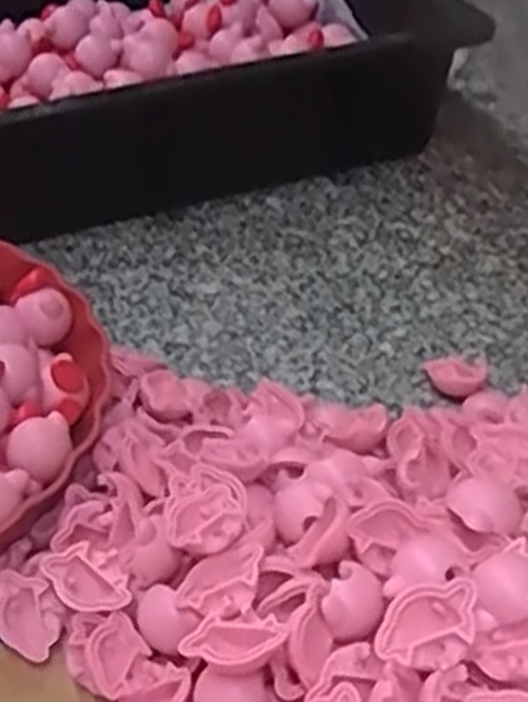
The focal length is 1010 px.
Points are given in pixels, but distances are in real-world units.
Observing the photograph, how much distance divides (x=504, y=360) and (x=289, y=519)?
0.689ft

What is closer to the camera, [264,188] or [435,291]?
[435,291]

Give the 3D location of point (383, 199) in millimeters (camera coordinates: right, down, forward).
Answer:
(74, -94, 672)

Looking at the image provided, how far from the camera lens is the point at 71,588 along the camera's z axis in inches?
15.33

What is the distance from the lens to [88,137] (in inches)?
22.82

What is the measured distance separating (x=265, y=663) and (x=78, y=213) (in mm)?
353

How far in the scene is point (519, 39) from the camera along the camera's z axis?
85.0cm

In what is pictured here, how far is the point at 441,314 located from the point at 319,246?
9.0 cm

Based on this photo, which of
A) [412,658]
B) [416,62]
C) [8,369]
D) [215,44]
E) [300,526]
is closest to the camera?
[412,658]

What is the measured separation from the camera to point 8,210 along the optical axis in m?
0.595

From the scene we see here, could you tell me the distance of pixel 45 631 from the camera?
0.395 m

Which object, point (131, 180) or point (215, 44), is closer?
point (131, 180)

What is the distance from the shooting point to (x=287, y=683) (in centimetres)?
35.5

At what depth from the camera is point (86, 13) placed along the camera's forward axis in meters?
0.731

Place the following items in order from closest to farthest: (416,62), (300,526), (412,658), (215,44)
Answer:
1. (412,658)
2. (300,526)
3. (416,62)
4. (215,44)

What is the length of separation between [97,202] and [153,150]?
4.6 centimetres

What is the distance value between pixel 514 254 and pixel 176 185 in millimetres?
207

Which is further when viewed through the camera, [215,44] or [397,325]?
[215,44]

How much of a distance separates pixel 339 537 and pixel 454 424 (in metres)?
0.108

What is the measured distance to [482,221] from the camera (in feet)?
2.162

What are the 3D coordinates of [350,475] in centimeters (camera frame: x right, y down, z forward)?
(3.5, 5.1, 42.0)

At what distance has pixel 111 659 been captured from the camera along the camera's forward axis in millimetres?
370

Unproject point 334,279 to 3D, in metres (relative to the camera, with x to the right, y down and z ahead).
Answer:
(0.040, -0.040, 0.610)
